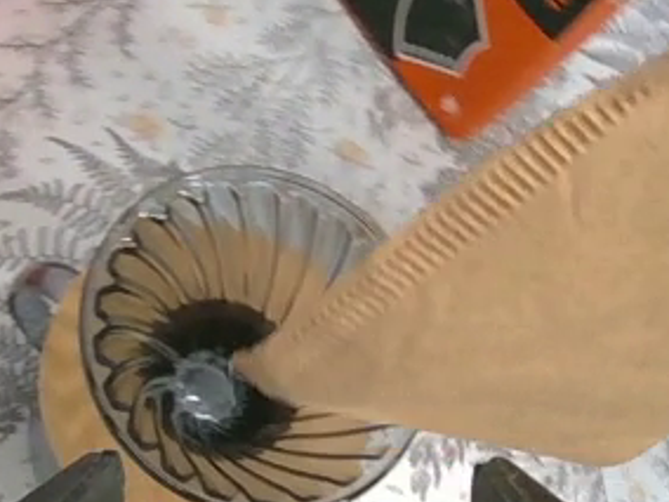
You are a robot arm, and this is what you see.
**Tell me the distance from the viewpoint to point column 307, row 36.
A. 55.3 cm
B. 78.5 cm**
A

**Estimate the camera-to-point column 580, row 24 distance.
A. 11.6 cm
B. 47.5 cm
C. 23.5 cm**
B

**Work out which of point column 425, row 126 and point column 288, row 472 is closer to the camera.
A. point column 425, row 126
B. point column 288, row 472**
B

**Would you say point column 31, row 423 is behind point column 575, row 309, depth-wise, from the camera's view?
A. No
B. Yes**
B

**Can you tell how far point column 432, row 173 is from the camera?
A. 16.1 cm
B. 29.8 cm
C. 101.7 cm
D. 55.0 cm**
D

